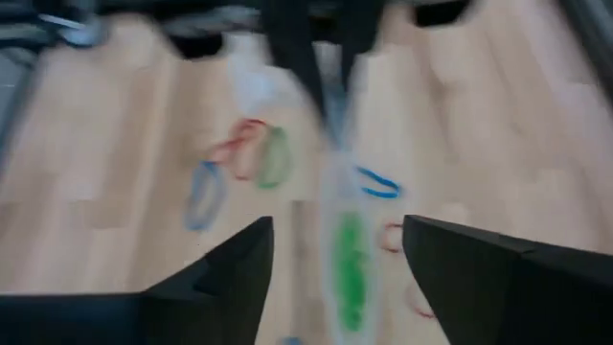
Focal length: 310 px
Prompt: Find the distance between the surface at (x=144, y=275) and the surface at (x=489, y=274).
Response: 32.7 centimeters

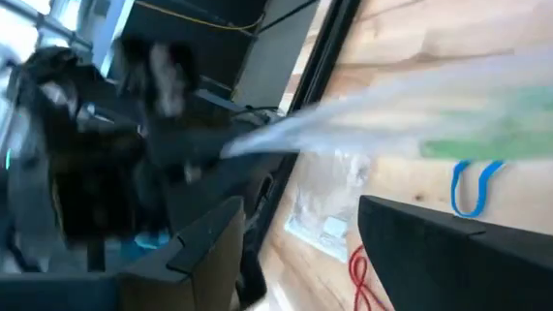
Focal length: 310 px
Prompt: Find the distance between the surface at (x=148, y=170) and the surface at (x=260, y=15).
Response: 446.2 centimeters

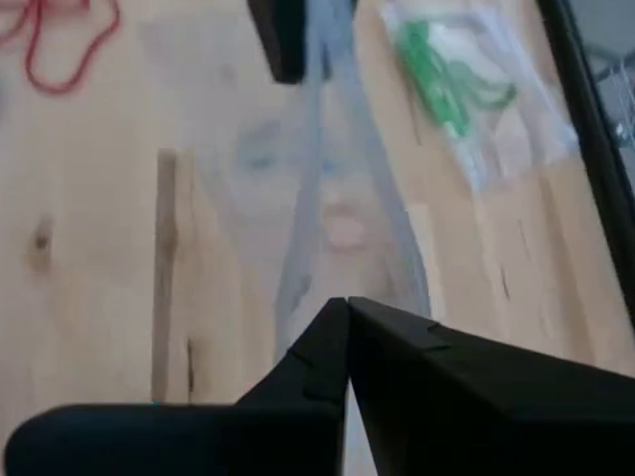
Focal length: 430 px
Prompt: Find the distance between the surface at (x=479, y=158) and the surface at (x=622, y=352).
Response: 18.5 centimeters

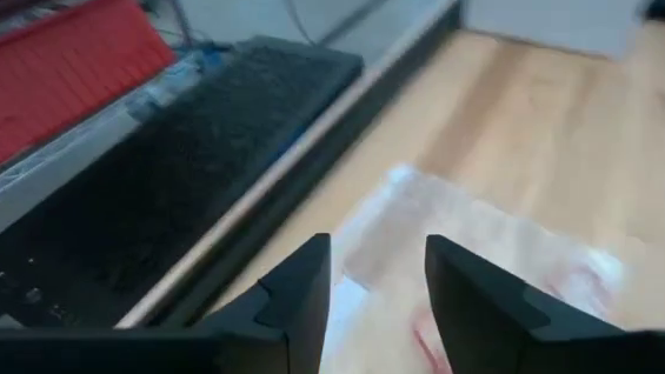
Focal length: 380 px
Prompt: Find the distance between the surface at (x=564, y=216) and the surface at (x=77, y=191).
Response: 56.4 centimeters

